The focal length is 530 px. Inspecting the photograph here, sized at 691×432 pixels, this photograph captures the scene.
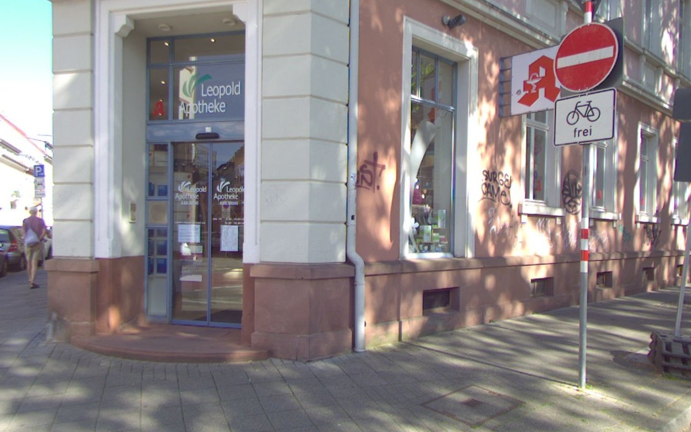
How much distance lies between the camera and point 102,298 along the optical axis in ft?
19.0

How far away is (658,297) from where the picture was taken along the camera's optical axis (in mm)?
10448

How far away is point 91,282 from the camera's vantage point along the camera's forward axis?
573cm

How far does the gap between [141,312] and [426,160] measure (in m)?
4.56

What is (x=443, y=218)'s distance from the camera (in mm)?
7388

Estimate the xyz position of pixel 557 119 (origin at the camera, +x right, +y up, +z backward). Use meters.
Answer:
(2.03, 0.88, -5.14)

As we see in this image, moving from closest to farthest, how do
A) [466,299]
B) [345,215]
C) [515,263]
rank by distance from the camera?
[345,215] < [466,299] < [515,263]

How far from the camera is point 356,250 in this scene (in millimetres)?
5554

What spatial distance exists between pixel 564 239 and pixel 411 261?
4.16 meters

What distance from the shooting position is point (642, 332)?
7.22 m

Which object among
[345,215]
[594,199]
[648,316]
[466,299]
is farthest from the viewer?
[594,199]

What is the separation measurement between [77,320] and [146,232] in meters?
1.26

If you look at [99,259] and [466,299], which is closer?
[99,259]

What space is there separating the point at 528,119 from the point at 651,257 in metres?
5.87

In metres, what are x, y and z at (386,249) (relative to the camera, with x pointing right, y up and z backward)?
(0.47, -0.37, -6.09)

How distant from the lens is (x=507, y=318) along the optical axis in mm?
7515

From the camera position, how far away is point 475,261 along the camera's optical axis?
713 centimetres

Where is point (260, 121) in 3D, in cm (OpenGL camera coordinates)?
(-88, 93, -544)

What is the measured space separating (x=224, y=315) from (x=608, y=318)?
5679mm

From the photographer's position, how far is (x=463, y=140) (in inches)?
289

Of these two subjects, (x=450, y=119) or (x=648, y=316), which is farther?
(x=648, y=316)

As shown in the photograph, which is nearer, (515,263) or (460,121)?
(460,121)

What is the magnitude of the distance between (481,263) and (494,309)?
0.75m
